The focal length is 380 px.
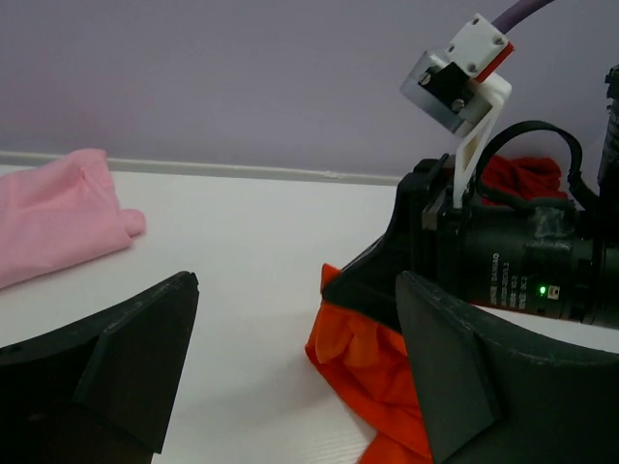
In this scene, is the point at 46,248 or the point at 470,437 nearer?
the point at 470,437

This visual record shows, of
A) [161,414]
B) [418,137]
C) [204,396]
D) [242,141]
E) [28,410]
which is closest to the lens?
[28,410]

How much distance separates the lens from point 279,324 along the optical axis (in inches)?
18.79

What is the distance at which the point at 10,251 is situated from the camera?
1.392 ft

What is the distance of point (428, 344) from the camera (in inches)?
4.39

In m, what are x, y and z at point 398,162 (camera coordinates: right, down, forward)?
(0.170, -0.146, 0.741)

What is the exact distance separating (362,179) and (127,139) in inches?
16.39

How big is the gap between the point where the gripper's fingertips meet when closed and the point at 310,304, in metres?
0.367

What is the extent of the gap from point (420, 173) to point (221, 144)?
19.48 inches

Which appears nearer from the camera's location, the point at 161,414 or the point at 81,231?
the point at 161,414

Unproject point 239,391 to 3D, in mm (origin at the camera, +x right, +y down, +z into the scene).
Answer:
(-79, 168, 412)

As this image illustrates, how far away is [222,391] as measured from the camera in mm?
408

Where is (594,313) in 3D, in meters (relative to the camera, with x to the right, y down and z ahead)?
(0.129, 0.035, 0.170)

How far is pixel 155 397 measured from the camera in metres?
0.111

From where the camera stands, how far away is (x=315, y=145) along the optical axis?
26.44 inches

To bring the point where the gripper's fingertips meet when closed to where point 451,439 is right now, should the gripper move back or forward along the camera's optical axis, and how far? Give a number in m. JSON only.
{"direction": "back", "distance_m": 0.054}

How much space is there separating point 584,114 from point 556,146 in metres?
0.077

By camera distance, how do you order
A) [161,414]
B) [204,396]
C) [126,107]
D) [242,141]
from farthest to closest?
[242,141] > [126,107] > [204,396] > [161,414]

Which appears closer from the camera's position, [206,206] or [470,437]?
[470,437]

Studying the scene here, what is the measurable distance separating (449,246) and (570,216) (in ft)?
0.189

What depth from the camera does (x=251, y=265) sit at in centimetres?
52.9

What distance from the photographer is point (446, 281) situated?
0.623ft

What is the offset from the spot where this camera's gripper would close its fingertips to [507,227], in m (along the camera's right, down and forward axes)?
(0.101, -0.021, 0.034)

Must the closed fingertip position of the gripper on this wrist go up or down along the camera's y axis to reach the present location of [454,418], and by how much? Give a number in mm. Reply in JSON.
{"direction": "down", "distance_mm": 28}

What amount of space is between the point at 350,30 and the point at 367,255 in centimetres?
41.7

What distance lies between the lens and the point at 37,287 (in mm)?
435

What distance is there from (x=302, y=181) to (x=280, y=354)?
33.4 centimetres
